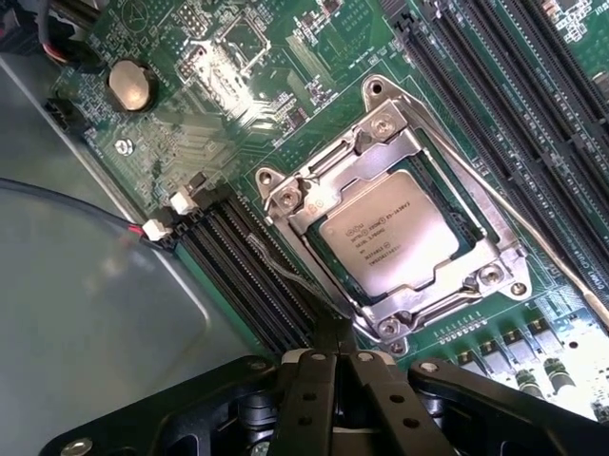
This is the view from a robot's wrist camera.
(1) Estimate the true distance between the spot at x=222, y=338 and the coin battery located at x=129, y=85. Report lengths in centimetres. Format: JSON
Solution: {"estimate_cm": 12.2}
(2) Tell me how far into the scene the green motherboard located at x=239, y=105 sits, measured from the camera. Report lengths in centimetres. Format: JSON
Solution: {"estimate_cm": 15.4}
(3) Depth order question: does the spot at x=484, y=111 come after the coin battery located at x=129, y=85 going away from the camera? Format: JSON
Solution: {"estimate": false}
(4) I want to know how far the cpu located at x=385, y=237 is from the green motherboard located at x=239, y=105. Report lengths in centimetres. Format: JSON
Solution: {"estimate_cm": 8.0}
